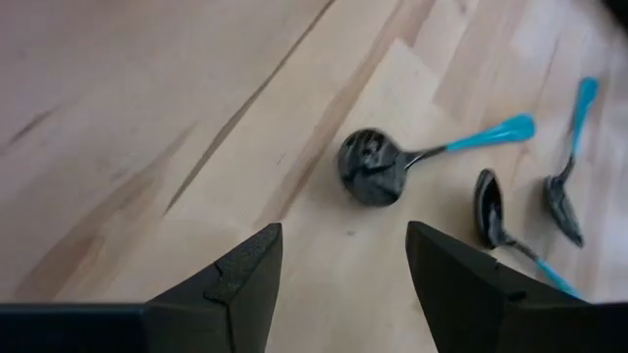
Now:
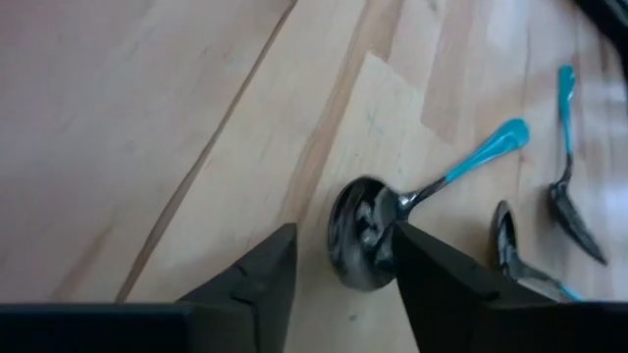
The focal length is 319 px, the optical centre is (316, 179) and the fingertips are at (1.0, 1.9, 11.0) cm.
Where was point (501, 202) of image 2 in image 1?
[488, 170]
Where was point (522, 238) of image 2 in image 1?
[509, 213]
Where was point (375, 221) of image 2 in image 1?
[378, 155]
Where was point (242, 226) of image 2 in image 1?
[275, 152]
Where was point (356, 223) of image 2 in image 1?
[363, 150]
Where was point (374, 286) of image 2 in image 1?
[374, 203]
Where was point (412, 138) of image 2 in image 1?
[423, 112]
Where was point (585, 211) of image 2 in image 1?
[579, 208]
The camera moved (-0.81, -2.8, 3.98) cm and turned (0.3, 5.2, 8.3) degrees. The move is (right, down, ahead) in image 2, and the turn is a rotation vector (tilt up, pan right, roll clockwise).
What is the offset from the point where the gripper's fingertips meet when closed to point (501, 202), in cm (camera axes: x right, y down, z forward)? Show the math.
In image 1: (488, 170)
Lens distortion: small
Corrected for the turn = (488, 170) rotated by (-0.3, -5.2, -8.3) degrees = (450, 150)
Parallax in y = 150 − 202 = -52 px
Pixels from centre = 150 − 179 = -29 px
Depth = (focal length × move down − pixels from centre × move ahead) / parallax = (319 × (-2.8) − (-29) × 3.98) / (-52) = (-893.2 − (-115.42)) / (-52) = -777.78 / (-52) = 15.0 cm
Right of the camera = (x − centre x) × depth / focal length = (501 − 316) × 15.0 / 319 = 8.7 cm
Down from the camera = (y − centre y) × depth / focal length = (202 − 179) × 15.0 / 319 = 1.1 cm
From the fingertips = (right, down, depth) − fingertips = (8.7, 1.1, 15.0) − (1.0, 1.9, 11.0) = (7.7, -0.8, 4.0) cm
Between the fingers? no
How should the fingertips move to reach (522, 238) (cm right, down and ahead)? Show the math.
In image 1: (509, 213)
Lens distortion: small
Corrected for the turn = (509, 213) rotated by (-0.3, -5.2, -8.3) degrees = (474, 188)
Parallax in y = 188 − 238 = -50 px
Pixels from centre = 188 − 179 = 9 px
Depth = (focal length × move down − pixels from centre × move ahead) / parallax = (319 × (-2.8) − 9 × 3.98) / (-50) = (-893.2 − 35.82) / (-50) = -929.02 / (-50) = 18.6 cm
Right of the camera = (x − centre x) × depth / focal length = (522 − 316) × 18.6 / 319 = 12.0 cm
Down from the camera = (y − centre y) × depth / focal length = (238 − 179) × 18.6 / 319 = 3.4 cm
From the fingertips = (right, down, depth) − fingertips = (12.0, 3.4, 18.6) − (1.0, 1.9, 11.0) = (11.0, 1.5, 7.6) cm
Between the fingers? no
